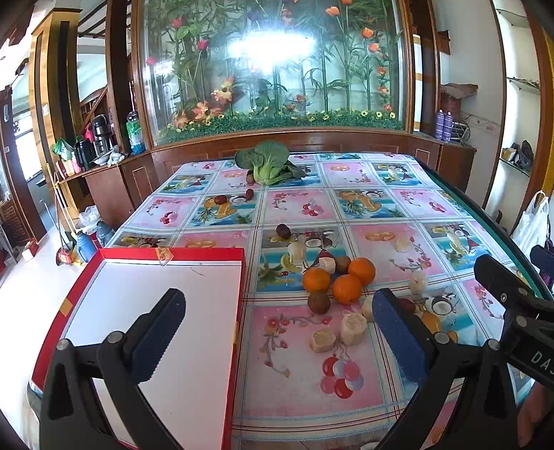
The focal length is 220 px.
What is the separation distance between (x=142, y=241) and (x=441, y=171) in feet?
5.484

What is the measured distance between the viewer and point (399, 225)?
1.142ft

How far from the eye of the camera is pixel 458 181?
122.4 cm

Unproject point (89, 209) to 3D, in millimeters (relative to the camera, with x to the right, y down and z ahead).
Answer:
(-1606, -136, 1391)

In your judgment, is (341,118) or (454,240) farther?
(341,118)

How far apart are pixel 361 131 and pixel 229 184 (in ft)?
3.462

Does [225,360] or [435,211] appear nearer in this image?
[225,360]

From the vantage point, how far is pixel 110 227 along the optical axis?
1337mm

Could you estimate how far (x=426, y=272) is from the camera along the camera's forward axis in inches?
9.99

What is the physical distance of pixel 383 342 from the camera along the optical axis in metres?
0.184

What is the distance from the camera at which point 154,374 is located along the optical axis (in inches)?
6.17

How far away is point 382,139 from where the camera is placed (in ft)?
4.075

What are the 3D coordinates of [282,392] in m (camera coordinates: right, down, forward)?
(0.005, 0.147, 0.153)

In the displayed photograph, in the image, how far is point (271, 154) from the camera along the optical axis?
19.07 inches

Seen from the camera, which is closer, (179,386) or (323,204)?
(179,386)

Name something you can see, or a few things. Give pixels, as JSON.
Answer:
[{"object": "red box", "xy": [238, 278]}]

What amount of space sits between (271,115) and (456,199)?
1164mm

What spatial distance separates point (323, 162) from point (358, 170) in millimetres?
100
